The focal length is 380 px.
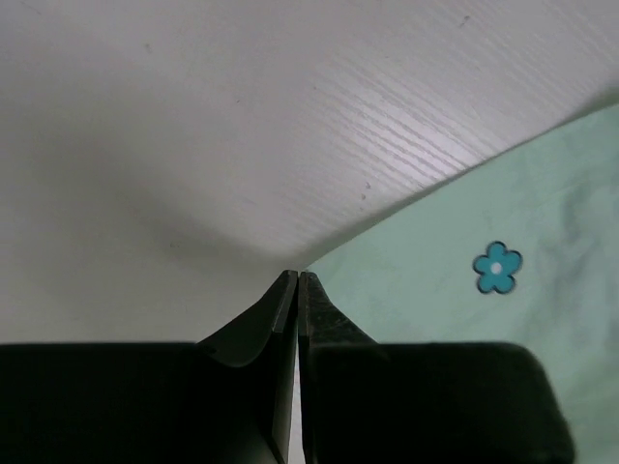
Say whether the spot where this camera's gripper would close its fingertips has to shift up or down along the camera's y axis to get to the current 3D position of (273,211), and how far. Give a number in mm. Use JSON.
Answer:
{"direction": "up", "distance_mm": 27}

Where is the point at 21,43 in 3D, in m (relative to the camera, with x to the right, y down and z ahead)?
(-0.104, -0.069, 0.134)

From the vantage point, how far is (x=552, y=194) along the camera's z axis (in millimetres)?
173

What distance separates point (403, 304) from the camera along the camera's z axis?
17.8 cm

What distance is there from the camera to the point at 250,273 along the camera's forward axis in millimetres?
163

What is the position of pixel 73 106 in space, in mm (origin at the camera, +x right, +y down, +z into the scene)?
(-90, -49, 141)

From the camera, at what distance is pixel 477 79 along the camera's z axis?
15.5 centimetres

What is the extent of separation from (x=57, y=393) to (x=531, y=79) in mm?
188

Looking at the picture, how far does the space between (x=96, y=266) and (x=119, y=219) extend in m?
0.022

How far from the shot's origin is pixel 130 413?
3.0 centimetres

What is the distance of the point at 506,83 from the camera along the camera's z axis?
0.514 feet

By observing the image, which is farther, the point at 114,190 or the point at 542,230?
the point at 542,230

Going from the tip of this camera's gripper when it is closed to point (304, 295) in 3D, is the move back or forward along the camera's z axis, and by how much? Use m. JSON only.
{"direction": "back", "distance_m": 0.035}

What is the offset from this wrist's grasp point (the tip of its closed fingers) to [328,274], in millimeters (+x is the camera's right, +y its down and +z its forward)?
(13, 0, 18)

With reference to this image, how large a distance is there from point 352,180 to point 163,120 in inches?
3.09

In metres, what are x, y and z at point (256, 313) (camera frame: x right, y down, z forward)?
(-0.014, 0.020, 0.099)

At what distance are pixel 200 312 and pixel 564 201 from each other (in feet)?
0.570

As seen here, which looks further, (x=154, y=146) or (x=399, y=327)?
(x=399, y=327)

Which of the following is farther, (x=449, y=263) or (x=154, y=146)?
(x=449, y=263)

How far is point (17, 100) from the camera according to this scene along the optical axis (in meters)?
0.138

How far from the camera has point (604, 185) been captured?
17.4 centimetres

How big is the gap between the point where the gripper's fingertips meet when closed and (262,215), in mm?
31

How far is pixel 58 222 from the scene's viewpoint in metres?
0.150

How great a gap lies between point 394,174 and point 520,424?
138mm

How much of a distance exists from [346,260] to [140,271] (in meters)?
0.088
